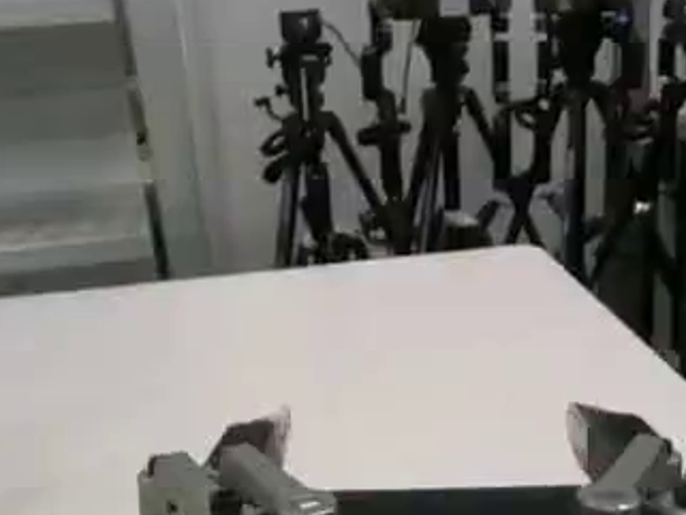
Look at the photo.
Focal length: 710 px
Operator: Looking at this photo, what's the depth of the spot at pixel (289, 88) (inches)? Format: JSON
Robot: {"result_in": 50.2}
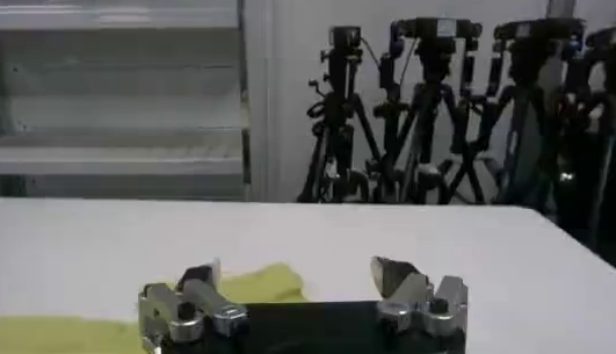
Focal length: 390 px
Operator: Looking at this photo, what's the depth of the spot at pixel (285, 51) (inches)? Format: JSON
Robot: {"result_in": 57.7}
